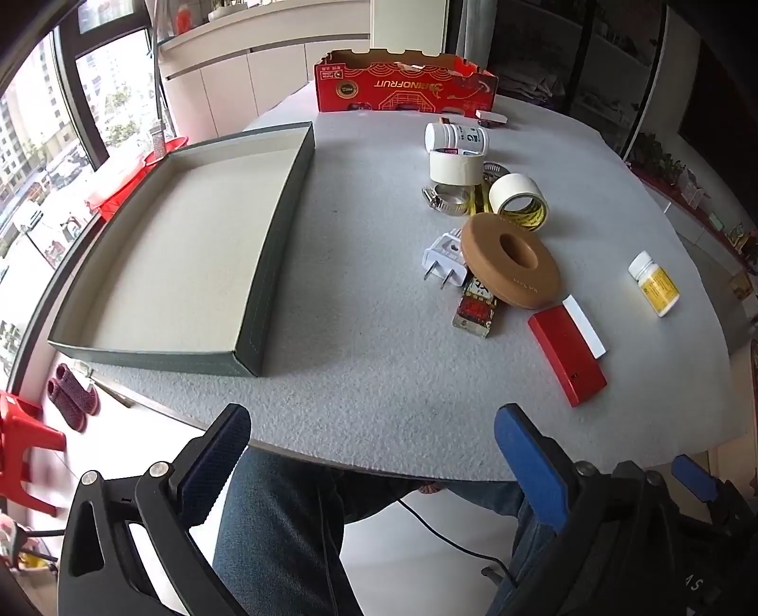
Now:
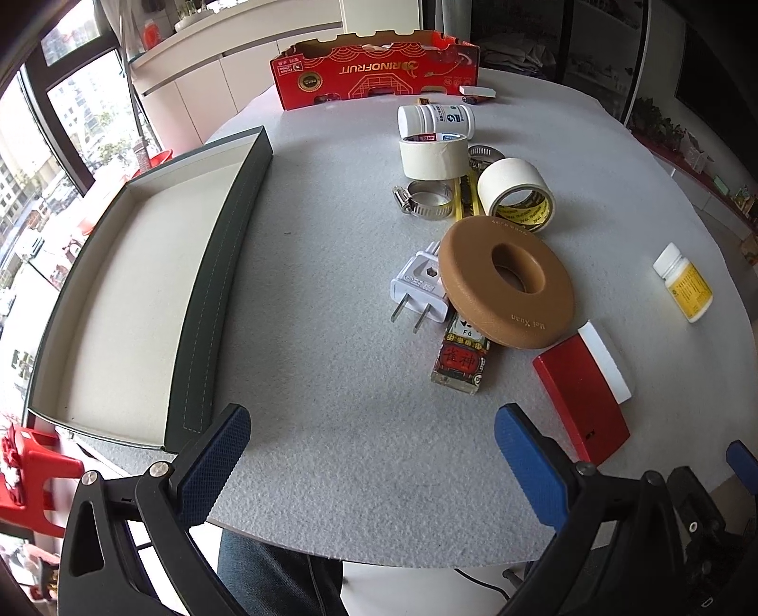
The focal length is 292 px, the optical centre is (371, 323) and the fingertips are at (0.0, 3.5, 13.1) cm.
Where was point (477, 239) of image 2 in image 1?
[489, 227]
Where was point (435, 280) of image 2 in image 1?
[457, 253]
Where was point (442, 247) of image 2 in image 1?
[463, 229]
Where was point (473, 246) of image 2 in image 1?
[487, 231]
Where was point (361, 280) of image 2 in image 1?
[397, 251]
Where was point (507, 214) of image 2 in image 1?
[510, 217]
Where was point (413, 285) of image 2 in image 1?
[442, 254]
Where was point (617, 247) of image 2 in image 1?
[599, 250]
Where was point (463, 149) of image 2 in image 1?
[479, 164]
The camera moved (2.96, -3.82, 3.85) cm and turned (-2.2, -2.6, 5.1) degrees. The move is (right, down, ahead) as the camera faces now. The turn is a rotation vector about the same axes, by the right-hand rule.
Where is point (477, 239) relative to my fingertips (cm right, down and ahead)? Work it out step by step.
Same point in image 1: (489, 227)
Lens distortion: too large to triangulate
Estimated depth ≈ 14.1 cm
Right of the camera ≈ 5.5 cm
Down from the camera ≈ -4.4 cm
From the fingertips = (right, down, depth) - fingertips = (5.5, -4.4, 14.1) - (0.0, 3.5, 13.1) = (5.5, -7.9, 1.0) cm
Would closing now pinch that exact spot? no
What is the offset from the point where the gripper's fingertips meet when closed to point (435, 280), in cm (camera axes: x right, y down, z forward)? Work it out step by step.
Same point in image 1: (457, 253)
Lens distortion: too large to triangulate
Estimated depth ≈ 14.5 cm
Right of the camera = (x - centre x) * depth / focal length = (435 - 371) * 14.5 / 292 = 3.2 cm
Down from the camera = (y - centre y) * depth / focal length = (280 - 323) * 14.5 / 292 = -2.1 cm
From the fingertips = (right, down, depth) - fingertips = (3.2, -2.1, 14.5) - (0.0, 3.5, 13.1) = (3.2, -5.6, 1.4) cm
Would closing now pinch that exact spot? no
